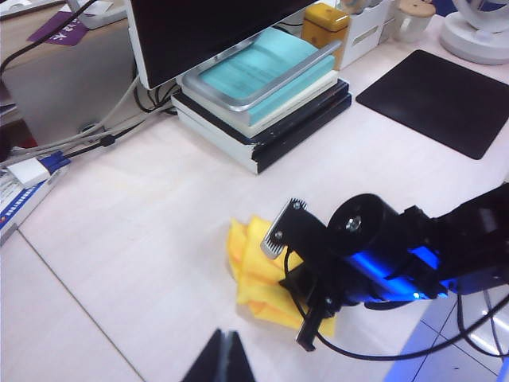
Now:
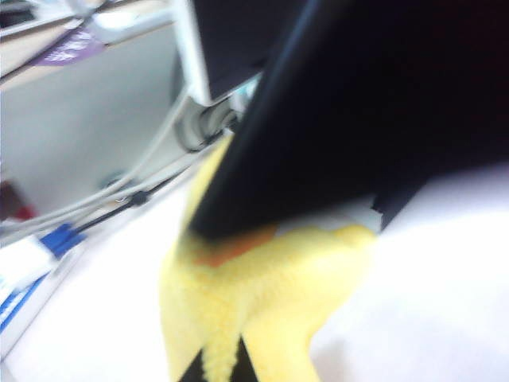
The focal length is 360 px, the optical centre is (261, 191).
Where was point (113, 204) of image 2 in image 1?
[88, 142]
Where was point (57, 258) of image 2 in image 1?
[50, 173]
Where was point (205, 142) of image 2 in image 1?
[156, 105]
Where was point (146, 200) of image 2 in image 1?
[113, 141]
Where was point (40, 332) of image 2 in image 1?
[41, 214]
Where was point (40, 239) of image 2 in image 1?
[39, 160]
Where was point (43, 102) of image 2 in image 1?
[46, 71]
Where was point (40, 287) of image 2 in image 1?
[40, 188]
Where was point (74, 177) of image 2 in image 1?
[62, 121]
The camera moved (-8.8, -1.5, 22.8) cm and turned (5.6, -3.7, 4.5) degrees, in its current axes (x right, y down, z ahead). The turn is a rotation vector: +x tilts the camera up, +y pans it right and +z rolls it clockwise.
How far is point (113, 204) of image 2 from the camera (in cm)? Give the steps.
Match in image 1: (88, 142)
Lens distortion: small
Without the rotation = (88, 142) rotated by (-5.6, 3.7, -4.5) degrees = (115, 191)
Parallax in y = 191 - 204 = -13 px
Pixels from centre = 191 - 191 = 0 px
Depth = (focal length * move down - pixels from centre * move ahead) / parallax = (360 * (-1.5) - 0 * 22.8) / (-13) = (-540 - 0) / (-13) = -540 / (-13) = 41.5 cm
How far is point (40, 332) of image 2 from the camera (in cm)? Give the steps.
Match in image 1: (41, 214)
Lens distortion: small
Without the rotation = (41, 214) rotated by (-5.6, 3.7, -4.5) degrees = (73, 264)
Parallax in y = 264 - 332 = -68 px
Pixels from centre = 264 - 191 = 73 px
Depth = (focal length * move down - pixels from centre * move ahead) / parallax = (360 * (-1.5) - 73 * 22.8) / (-68) = (-540 - 1664.4) / (-68) = -2204.4 / (-68) = 32.4 cm
